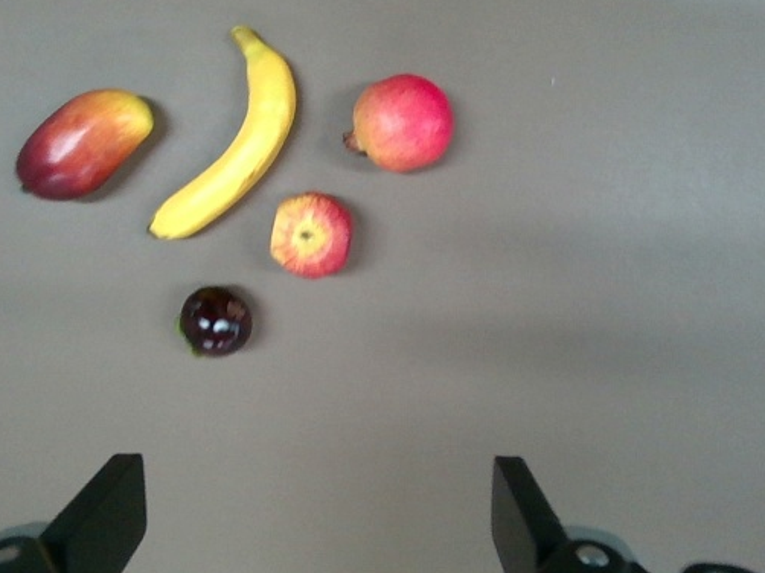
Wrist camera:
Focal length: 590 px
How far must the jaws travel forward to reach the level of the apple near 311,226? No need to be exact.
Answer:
300mm
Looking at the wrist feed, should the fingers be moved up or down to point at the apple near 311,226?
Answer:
up
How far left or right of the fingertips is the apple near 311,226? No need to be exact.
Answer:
24mm left
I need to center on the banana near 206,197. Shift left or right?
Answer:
left
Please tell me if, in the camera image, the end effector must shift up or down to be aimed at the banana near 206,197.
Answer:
up
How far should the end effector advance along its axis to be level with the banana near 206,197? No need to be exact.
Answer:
328mm
